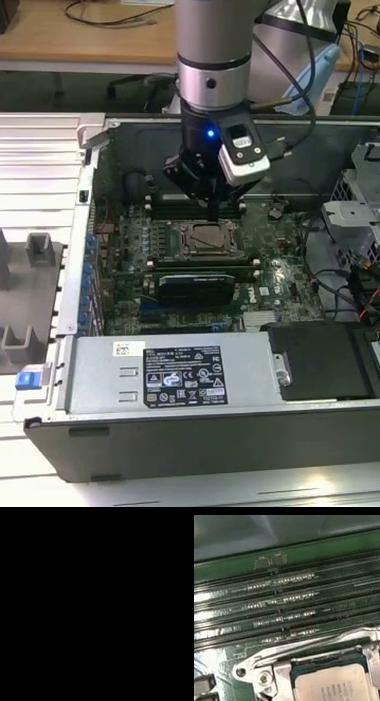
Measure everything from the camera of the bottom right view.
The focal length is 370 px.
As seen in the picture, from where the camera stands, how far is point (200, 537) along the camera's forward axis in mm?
159

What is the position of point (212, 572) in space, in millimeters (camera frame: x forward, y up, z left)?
(208, 20, 40)

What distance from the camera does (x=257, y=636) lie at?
210 millimetres

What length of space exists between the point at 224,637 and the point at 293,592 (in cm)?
4.6

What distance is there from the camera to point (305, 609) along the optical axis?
0.207m

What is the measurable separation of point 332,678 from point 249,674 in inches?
1.82

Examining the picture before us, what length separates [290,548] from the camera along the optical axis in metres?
0.203

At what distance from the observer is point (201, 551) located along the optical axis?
7.51 inches

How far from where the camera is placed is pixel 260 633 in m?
0.209

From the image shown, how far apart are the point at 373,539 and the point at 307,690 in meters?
0.091

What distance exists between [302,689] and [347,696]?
0.025 metres

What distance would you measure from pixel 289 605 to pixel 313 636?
0.022m

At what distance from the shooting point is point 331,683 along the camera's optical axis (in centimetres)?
20.2

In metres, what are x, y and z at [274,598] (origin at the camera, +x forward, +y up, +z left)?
(0.207, 0.005, 0.006)

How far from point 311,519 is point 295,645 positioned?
0.082 metres

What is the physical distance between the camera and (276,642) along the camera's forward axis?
20.9 cm

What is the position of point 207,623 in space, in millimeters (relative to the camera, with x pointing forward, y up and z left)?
(210, -9, 43)

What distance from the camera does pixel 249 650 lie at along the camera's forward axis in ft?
0.691
